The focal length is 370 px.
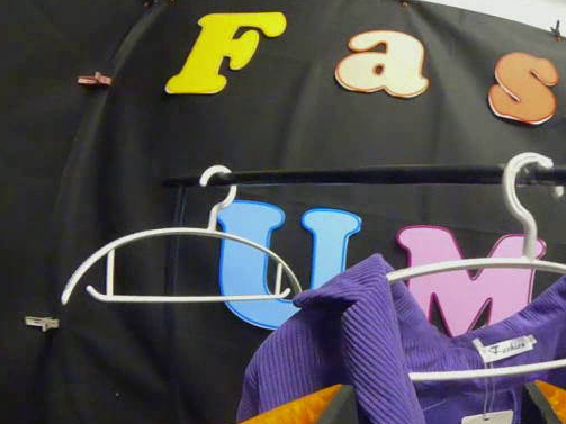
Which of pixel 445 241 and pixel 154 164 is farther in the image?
pixel 154 164

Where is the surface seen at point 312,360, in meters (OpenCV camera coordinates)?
(0.011, 0.100, 0.202)

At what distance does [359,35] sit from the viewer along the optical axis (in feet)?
2.878

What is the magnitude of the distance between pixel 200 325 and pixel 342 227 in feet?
1.366

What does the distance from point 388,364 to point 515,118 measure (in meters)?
0.840

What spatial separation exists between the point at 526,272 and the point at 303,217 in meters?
0.518

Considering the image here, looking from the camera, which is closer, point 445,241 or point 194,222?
point 445,241

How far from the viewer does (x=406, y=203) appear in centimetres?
74.9

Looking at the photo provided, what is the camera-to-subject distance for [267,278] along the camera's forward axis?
797mm

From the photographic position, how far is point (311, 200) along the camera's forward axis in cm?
80.1

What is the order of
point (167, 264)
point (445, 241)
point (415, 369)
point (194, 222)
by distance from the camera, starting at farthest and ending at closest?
point (194, 222), point (445, 241), point (167, 264), point (415, 369)

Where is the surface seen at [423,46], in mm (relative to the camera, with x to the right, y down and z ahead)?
(336, -517, 831)

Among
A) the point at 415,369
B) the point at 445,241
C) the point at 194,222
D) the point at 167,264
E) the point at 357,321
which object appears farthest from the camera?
the point at 194,222

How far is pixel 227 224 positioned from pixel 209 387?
1.417ft

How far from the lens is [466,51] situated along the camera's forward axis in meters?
0.806

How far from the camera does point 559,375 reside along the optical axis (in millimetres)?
203

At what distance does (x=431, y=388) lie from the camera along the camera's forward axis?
219mm

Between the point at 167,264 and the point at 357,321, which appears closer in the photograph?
the point at 357,321

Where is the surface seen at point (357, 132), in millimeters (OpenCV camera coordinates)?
(164, -210, 807)

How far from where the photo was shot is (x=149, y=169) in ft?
3.001

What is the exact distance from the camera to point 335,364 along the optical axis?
0.197 metres

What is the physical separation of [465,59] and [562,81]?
0.301 meters

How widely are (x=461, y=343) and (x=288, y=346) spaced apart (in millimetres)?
141
